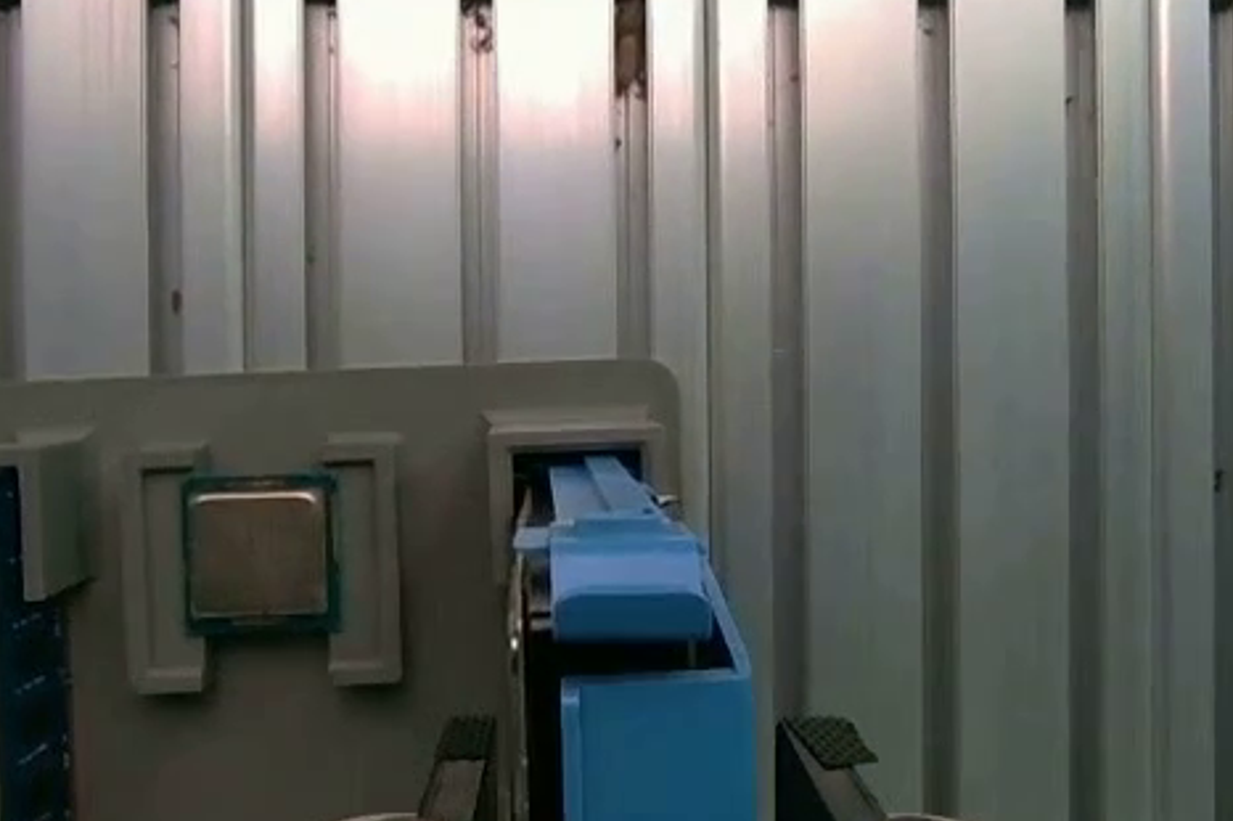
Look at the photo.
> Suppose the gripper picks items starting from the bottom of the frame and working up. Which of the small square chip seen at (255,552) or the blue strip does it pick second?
The small square chip
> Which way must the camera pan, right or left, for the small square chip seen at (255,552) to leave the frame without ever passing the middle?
Right
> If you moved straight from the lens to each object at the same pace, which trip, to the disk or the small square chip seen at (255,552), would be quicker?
The disk
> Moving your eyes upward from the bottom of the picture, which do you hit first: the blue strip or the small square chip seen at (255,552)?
The blue strip
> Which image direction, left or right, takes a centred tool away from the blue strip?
Right
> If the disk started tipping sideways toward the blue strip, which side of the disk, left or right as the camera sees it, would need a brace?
Left
